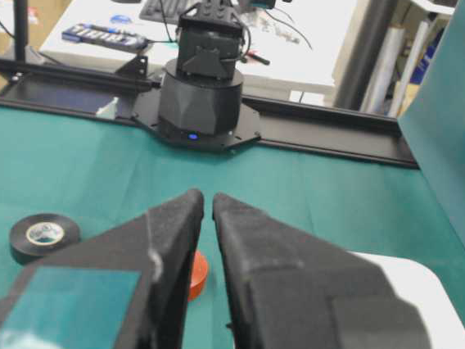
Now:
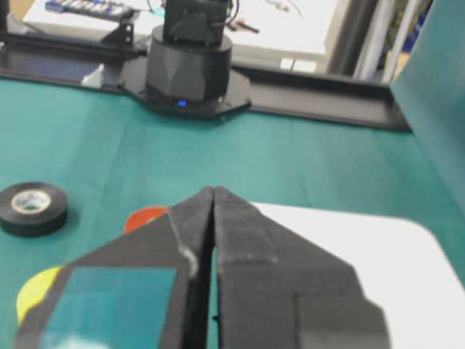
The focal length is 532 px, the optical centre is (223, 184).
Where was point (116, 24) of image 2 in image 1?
[130, 54]
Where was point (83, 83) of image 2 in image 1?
[97, 114]
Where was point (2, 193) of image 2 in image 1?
[18, 225]
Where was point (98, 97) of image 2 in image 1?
[112, 129]
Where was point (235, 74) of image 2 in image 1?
[245, 107]
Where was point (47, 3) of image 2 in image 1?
[63, 33]
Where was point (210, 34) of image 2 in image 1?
[222, 70]
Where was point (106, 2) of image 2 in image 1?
[121, 33]
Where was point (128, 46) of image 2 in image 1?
[142, 78]
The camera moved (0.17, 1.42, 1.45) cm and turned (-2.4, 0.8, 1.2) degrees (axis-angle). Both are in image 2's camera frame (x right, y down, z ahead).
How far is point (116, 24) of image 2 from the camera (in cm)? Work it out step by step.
Same point in image 1: (130, 54)
Lens distortion: small
Without the rotation = (130, 54) rotated by (2.4, -0.8, -1.2) degrees = (118, 32)
Disparity in y = 32 - 24 = 8 px, too small to triangulate
Depth ≈ 124.3 cm
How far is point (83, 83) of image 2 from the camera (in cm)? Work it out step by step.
Same point in image 1: (97, 114)
Lens distortion: small
Without the rotation = (97, 114) rotated by (2.4, -0.8, -1.2) degrees = (87, 94)
Disparity in y = 94 - 83 = 11 px
Pixels from centre = 94 - 184 = -90 px
Depth = (focal length · move down - pixels from centre · move ahead) / disparity = (532 · 1.42 - (-90) · 1.45) / 11 = (755.44 - (-130.5)) / 11 = 885.94 / 11 = 80.5 cm
